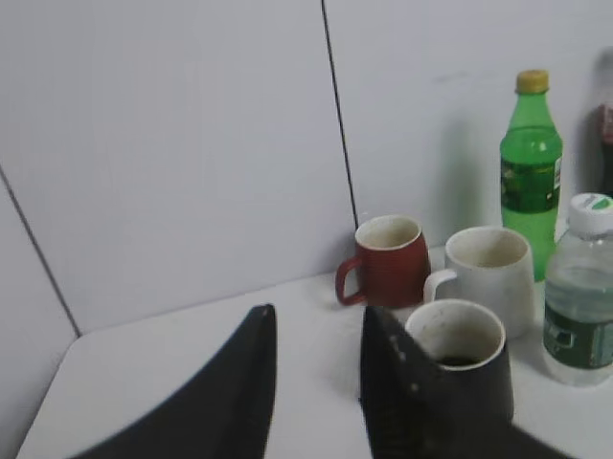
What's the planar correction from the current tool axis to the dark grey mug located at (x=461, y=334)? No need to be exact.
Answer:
right: 5 in, then down: 7 in
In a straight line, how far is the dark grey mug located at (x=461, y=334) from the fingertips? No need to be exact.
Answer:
14 in
